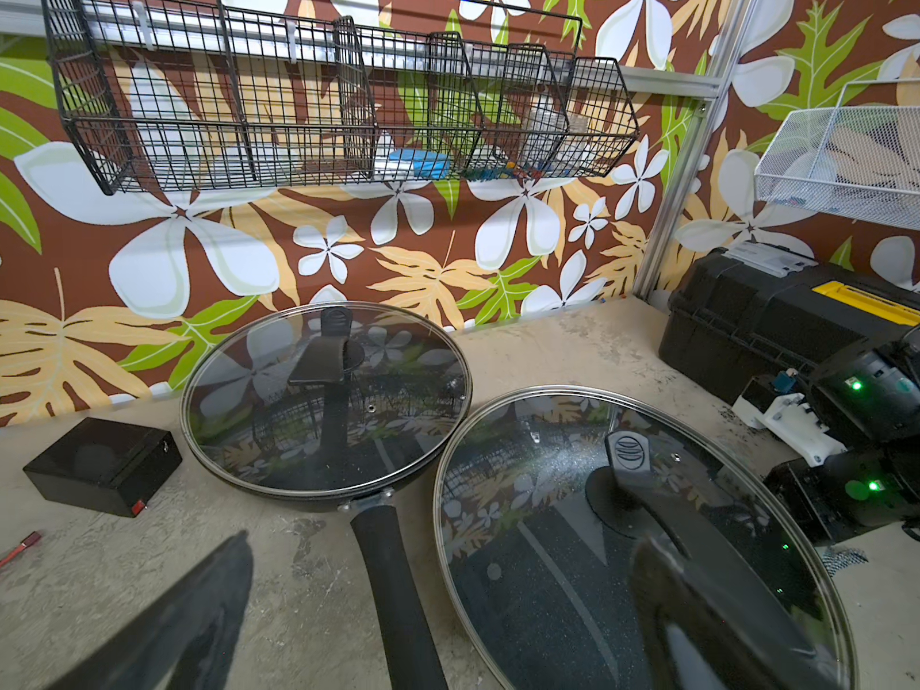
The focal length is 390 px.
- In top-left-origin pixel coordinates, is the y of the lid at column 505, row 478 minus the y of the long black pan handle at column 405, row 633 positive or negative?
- negative
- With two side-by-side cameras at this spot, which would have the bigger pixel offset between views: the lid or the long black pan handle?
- the long black pan handle
